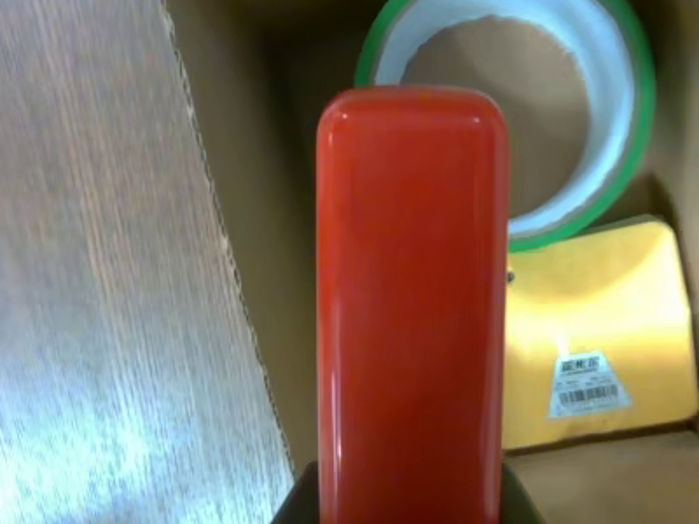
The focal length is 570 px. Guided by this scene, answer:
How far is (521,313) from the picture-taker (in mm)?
206

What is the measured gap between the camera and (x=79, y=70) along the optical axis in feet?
0.795

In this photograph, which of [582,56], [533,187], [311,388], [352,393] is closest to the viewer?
[352,393]

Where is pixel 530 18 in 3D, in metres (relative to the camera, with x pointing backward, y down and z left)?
(-0.196, -0.086, -0.064)

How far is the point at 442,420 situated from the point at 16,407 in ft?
0.876

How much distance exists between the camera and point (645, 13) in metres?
0.194

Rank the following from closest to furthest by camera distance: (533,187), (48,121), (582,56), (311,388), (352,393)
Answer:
1. (352,393)
2. (311,388)
3. (582,56)
4. (533,187)
5. (48,121)

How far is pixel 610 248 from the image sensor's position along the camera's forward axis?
193 millimetres

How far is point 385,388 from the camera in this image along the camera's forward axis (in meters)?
0.061

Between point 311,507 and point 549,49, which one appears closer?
point 311,507

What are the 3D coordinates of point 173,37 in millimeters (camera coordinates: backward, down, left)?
(-130, -49, 38)

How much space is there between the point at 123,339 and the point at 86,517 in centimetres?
9.0

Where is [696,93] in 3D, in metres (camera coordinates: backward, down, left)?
(-0.167, -0.053, -0.108)

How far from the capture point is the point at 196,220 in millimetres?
243

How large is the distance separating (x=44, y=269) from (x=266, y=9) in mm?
151

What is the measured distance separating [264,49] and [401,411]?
17.4 cm

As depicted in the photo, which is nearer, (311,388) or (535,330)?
(311,388)

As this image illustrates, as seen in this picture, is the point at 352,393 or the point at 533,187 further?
the point at 533,187

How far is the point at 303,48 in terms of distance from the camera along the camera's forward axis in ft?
0.730

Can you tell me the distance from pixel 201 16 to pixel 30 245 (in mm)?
160

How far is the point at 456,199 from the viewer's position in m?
0.059

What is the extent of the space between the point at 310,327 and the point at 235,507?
0.126 metres

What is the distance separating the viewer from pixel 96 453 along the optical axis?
10.50 inches
